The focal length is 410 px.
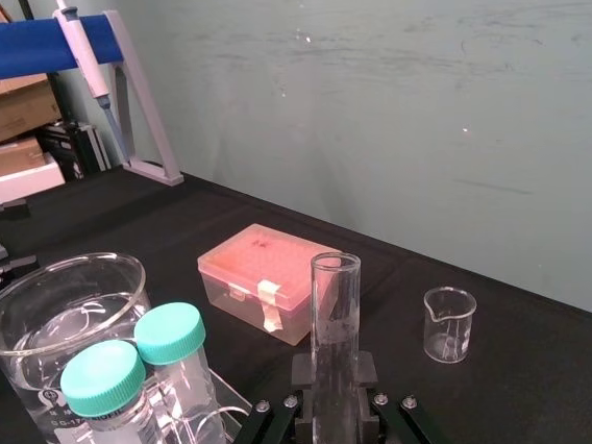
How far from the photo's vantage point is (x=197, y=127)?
1.177m

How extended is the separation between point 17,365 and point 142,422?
0.079 meters

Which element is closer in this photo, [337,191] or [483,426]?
[483,426]

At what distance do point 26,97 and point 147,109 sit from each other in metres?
1.244

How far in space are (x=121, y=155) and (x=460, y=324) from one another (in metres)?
1.614

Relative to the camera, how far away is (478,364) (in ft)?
1.054

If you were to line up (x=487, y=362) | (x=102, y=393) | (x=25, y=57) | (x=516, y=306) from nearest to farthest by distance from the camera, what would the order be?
1. (x=102, y=393)
2. (x=487, y=362)
3. (x=516, y=306)
4. (x=25, y=57)

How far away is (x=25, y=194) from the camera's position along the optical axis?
154.0 centimetres

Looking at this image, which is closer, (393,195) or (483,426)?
(483,426)

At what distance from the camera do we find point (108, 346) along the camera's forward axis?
0.202 meters

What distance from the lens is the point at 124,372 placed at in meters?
0.188

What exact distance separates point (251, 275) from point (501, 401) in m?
0.219

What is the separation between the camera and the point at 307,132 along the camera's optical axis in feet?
2.935

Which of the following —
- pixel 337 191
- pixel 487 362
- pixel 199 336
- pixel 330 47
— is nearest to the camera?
pixel 199 336

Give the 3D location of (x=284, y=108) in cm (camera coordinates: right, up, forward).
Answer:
(-2.6, 25.2, 91.3)

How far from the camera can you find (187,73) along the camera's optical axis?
1103mm

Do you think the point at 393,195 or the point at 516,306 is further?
the point at 393,195

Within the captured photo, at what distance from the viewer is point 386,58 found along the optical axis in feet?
2.276

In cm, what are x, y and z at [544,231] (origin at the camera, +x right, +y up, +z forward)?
(39.2, -1.5, 63.1)

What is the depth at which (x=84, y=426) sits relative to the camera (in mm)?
241

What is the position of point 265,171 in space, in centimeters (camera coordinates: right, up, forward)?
(-7.8, 12.9, 105.2)

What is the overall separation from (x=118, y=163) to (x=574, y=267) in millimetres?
1620

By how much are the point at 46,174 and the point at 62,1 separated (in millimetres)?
1187
